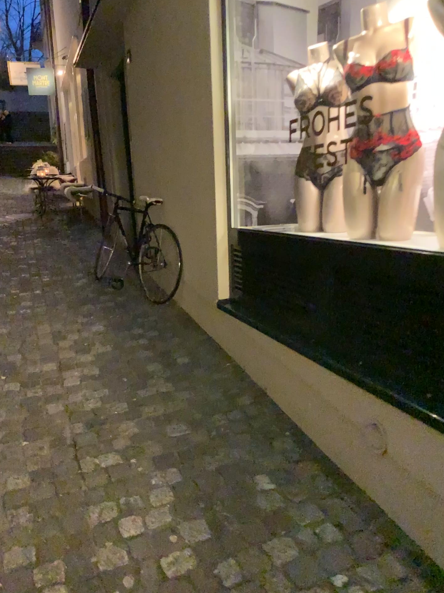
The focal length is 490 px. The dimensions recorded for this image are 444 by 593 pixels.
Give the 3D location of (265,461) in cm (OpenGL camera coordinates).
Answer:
(18, -69, -207)

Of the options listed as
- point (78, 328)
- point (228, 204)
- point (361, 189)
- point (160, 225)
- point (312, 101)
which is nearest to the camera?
point (361, 189)

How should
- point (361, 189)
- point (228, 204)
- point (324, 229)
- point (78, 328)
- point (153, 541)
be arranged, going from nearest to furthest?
point (153, 541), point (361, 189), point (324, 229), point (228, 204), point (78, 328)

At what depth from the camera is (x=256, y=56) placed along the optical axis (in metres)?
3.01

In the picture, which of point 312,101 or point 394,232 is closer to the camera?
point 394,232

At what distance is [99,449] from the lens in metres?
2.19

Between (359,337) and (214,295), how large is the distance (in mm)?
1515

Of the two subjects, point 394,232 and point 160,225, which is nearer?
point 394,232

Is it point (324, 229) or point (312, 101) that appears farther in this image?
point (324, 229)

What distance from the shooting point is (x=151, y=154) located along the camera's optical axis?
14.6ft

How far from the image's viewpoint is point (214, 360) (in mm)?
3037

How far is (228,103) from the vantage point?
2.92 metres

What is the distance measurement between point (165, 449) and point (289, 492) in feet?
1.92

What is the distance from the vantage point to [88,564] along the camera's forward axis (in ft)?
5.29

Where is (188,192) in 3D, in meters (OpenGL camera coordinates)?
(-0.24, 0.74, -3.50)

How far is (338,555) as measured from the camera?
1604 mm

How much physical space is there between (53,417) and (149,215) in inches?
97.3

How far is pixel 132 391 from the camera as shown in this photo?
2.70 m

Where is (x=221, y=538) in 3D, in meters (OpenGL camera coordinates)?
(0.00, -0.82, -1.69)

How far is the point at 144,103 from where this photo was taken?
179 inches

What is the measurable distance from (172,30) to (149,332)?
86.8 inches

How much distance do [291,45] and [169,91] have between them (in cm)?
112

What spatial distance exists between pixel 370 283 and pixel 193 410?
115cm
